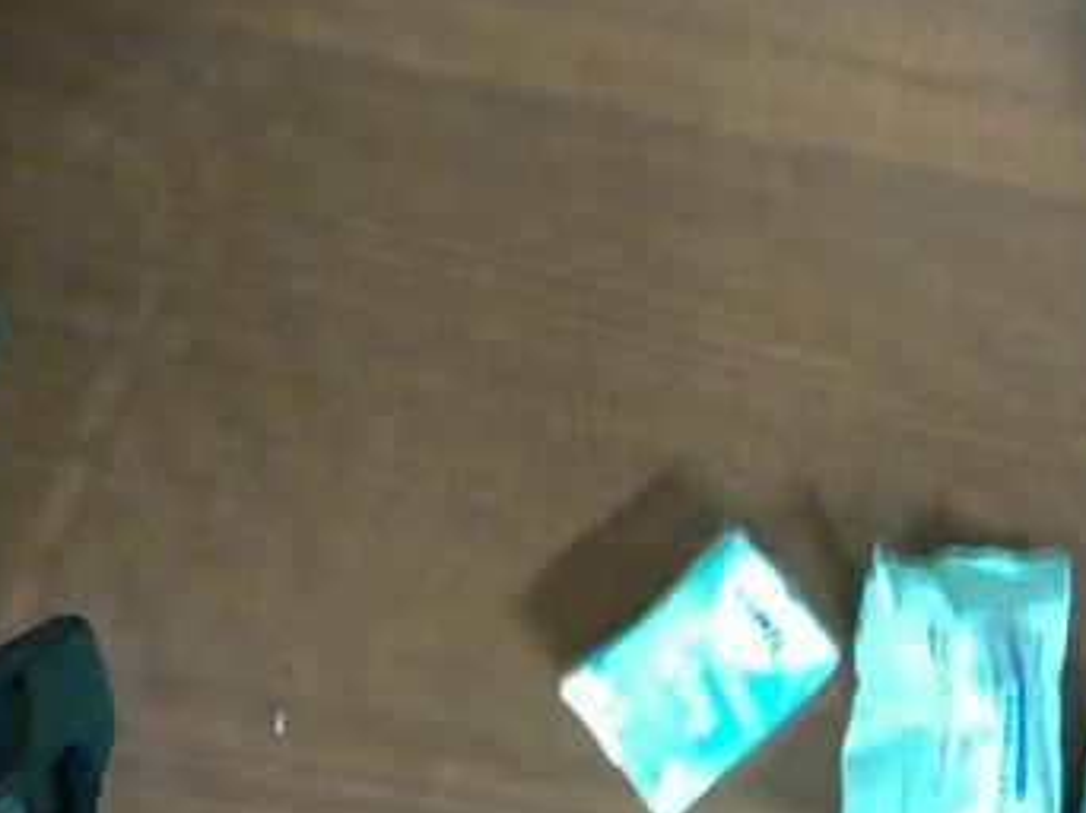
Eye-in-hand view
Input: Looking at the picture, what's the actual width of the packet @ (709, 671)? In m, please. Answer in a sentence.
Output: The packet @ (709, 671) is approximately 0.052 metres in width.
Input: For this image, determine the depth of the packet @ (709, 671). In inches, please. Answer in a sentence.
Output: The estimated depth of the packet @ (709, 671) from the camera is 12.5 inches.
